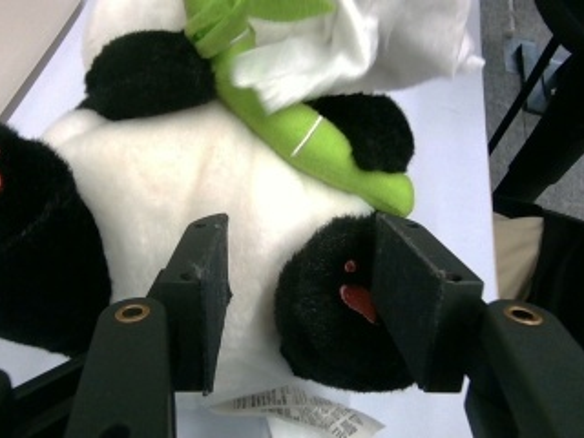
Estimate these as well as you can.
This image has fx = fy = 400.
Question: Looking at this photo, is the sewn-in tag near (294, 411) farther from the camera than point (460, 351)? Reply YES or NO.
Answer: YES.

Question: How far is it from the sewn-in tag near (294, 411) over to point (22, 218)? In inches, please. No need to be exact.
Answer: Just about 6 in.

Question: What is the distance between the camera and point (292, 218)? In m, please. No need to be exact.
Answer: About 0.11 m.

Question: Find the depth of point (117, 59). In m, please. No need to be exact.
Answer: About 0.11 m.

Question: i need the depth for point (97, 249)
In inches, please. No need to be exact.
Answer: Around 4 in.

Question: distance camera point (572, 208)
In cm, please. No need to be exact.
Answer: Point (572, 208) sits about 113 cm away.

